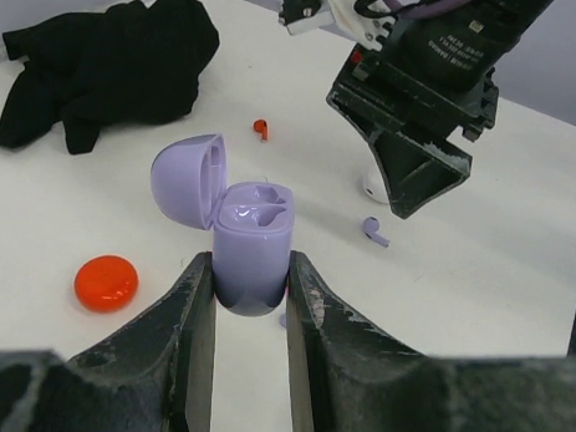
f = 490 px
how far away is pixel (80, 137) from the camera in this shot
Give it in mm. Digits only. 489
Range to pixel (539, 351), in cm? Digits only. 41.1
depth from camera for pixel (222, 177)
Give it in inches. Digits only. 5.2
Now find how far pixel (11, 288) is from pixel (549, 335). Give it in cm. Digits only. 44.6
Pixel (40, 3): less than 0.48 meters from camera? nope
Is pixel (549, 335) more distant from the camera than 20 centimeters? yep
